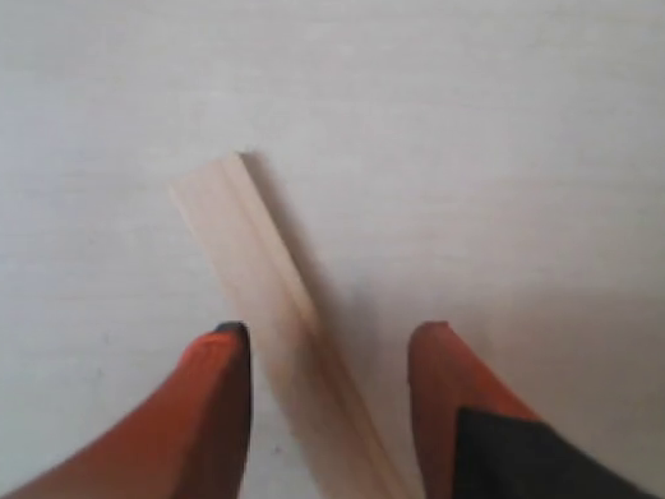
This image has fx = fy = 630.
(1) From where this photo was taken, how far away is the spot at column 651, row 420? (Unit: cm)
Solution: Around 16.3 cm.
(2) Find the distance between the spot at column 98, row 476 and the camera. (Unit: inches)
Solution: Around 2.8 in.
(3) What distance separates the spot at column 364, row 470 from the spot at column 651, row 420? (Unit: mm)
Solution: Around 74 mm.
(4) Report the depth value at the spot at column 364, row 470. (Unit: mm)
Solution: Around 147 mm.
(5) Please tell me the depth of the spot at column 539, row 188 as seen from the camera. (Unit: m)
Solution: Around 0.156 m.
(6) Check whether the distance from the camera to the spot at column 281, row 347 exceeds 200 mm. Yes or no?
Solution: No.
